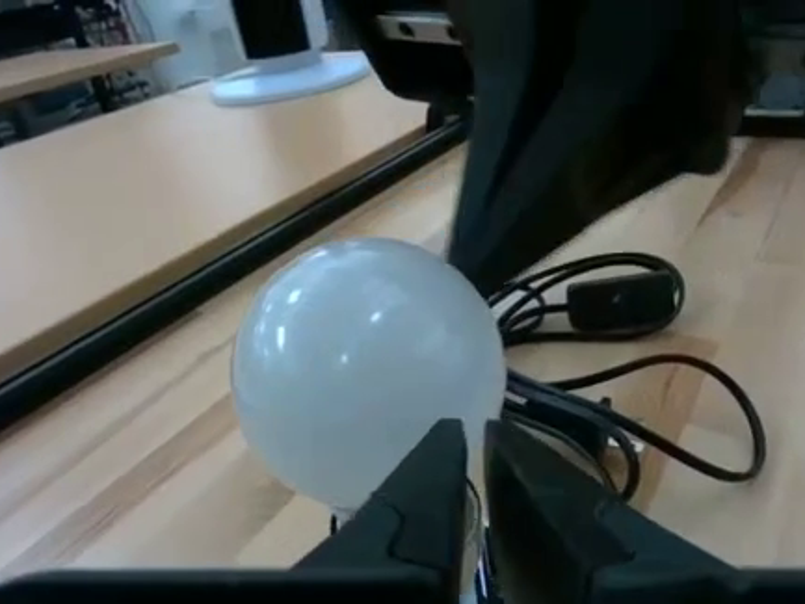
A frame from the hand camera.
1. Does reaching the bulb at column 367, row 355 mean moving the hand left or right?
Left.
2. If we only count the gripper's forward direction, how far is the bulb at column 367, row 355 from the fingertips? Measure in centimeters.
~1.0 cm.
